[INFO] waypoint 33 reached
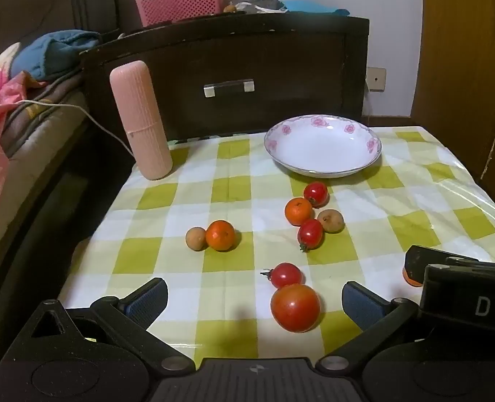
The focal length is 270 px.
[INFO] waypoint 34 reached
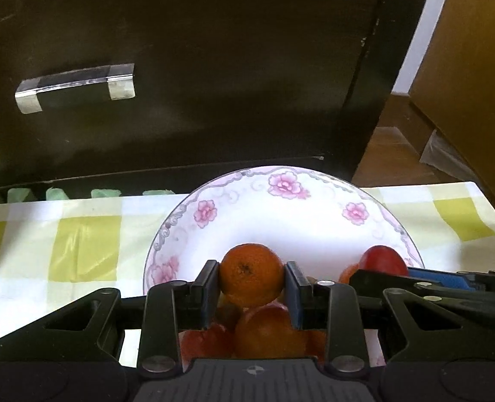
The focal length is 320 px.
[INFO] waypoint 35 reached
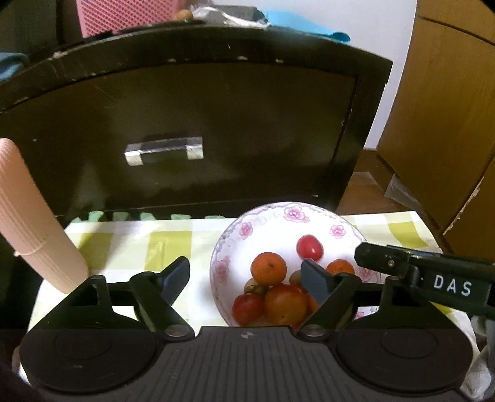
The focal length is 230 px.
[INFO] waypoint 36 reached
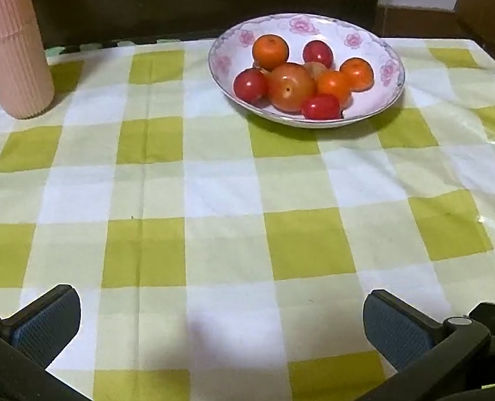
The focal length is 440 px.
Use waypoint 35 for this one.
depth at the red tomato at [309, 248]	10.0 inches.
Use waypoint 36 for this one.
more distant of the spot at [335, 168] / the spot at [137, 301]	The spot at [335, 168].
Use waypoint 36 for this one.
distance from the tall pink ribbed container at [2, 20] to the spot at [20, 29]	0.8 inches.
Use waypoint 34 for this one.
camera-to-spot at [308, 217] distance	9.7 inches.
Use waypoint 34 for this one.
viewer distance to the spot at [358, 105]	11.2 inches.
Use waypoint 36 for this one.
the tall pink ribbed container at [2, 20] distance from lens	12.1 inches.
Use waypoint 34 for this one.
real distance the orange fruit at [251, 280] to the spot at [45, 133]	8.4 inches.
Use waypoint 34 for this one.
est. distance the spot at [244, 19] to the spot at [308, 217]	6.2 inches.
